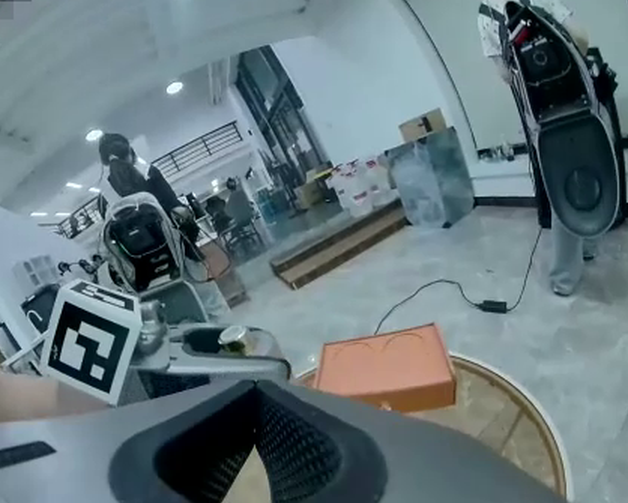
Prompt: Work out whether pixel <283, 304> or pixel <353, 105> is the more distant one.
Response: pixel <353, 105>

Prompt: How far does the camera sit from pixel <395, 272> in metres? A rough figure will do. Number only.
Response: 1.8

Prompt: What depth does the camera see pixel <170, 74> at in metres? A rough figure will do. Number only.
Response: 1.9

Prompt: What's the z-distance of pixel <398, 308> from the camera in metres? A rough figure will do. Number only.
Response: 1.4

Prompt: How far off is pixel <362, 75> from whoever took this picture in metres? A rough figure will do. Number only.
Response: 2.6

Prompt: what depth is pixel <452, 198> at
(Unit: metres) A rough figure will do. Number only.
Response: 2.1

